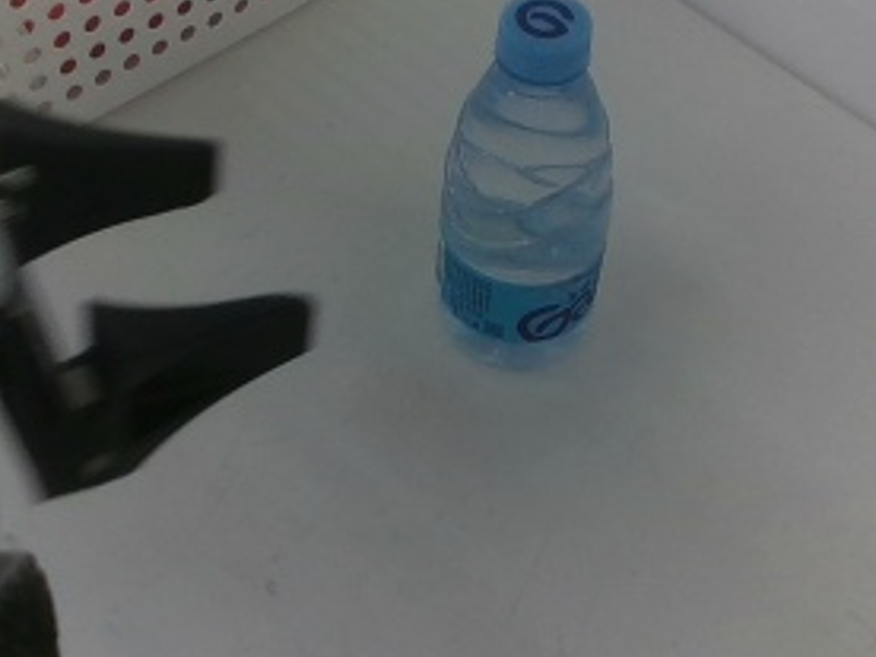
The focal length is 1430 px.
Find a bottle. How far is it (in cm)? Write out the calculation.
Pixel: (531, 147)
Endpoints: (446, 174), (611, 184)
Size in the image = sqrt((611 - 446)^2 + (184 - 174)^2) = 165 px
Real size ≈ 6.0 cm
Distance from the camera = focal length * real size / size in the image = 1430 * 6.0 / 165 = 52.0 cm
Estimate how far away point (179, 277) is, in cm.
62.5
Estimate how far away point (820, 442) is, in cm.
58.7
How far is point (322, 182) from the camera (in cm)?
66.3
